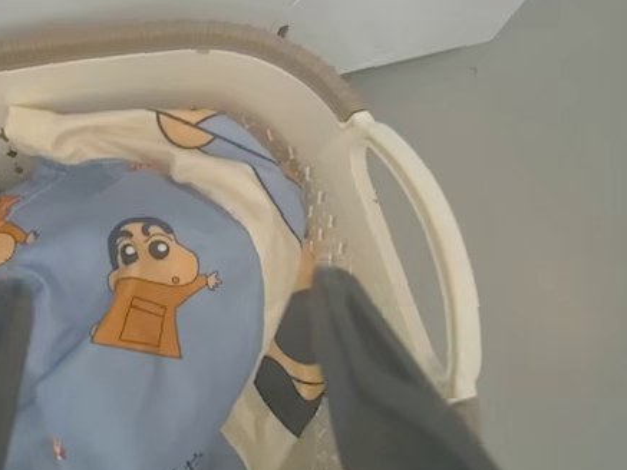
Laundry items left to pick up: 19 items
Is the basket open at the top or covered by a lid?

The basket is open at the top.

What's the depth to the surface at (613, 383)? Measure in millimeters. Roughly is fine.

419 mm

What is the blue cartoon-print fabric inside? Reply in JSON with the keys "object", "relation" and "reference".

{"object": "blue cartoon-print fabric", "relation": "in", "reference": "basket"}

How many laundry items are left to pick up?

There are 19 items left to pick up.

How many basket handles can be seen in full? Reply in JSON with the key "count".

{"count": 1}

